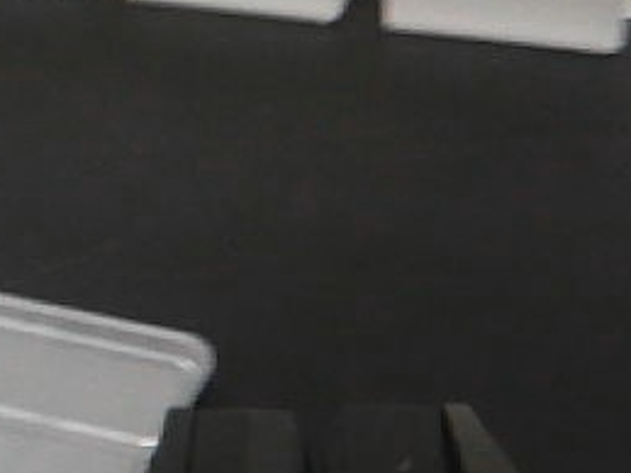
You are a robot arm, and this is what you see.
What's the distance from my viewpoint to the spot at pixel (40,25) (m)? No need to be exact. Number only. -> 0.69
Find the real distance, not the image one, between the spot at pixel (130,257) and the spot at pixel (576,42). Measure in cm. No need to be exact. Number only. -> 29
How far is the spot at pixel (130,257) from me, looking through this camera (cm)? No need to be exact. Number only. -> 51
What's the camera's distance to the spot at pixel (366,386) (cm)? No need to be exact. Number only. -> 45
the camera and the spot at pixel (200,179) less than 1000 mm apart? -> Yes.
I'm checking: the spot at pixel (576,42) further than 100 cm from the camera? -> No.
